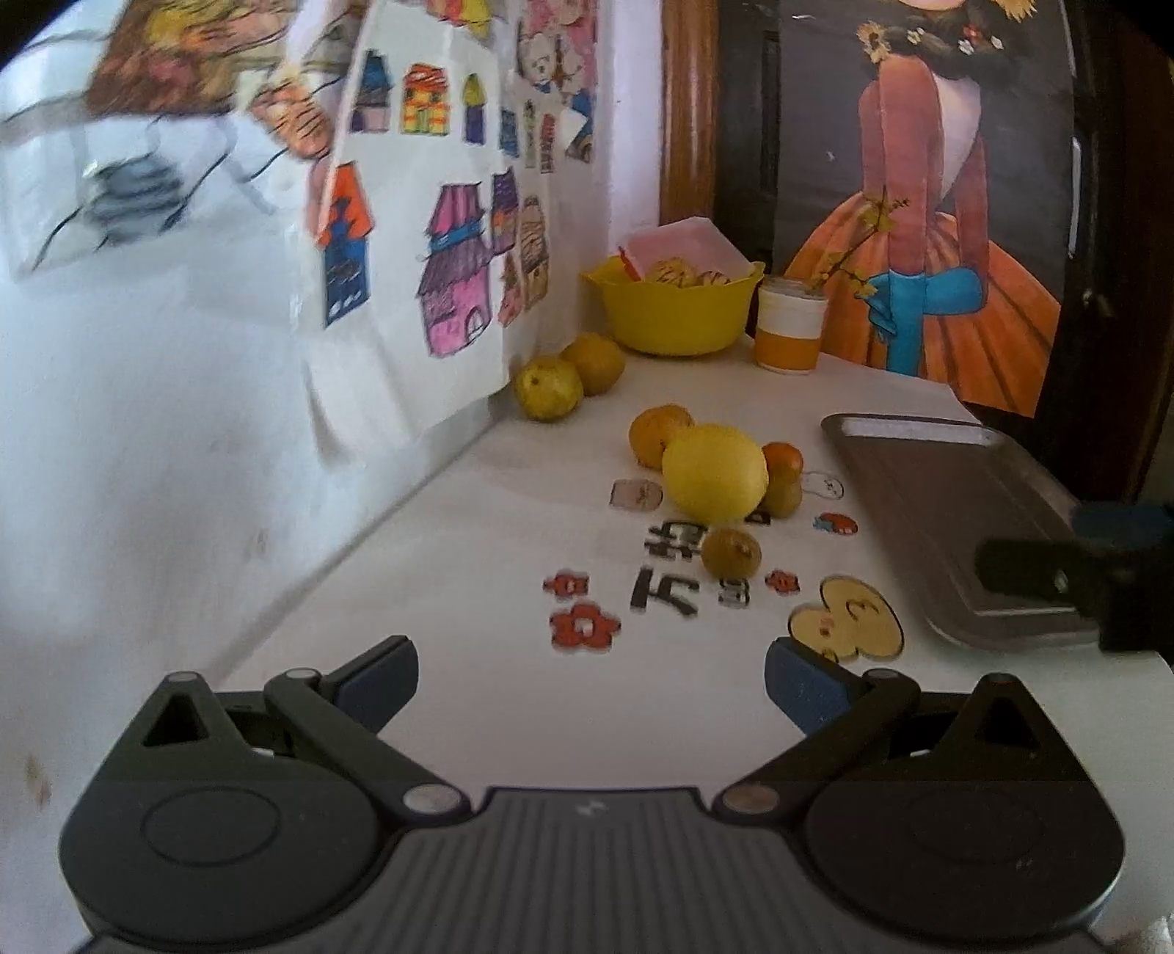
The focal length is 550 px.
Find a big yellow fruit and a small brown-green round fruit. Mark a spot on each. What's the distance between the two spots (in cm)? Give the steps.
Big yellow fruit: at (715, 472), depth: about 28.6 cm
Small brown-green round fruit: at (731, 555), depth: about 25.4 cm
Gap across the image: about 4.2 cm
Depth gap = 28.6 - 25.4 = 3.2 cm
Straight-line distance = sqrt(gap across the image^2 + depth gap^2) = sqrt(4.2^2 + 3.2^2) = 5.3 cm
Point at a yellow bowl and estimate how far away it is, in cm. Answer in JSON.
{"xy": [654, 319], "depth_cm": 56.2}
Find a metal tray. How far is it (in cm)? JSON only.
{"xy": [939, 488], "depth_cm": 35.4}
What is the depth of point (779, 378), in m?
0.572
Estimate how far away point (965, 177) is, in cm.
64.5
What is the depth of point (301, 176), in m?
0.182
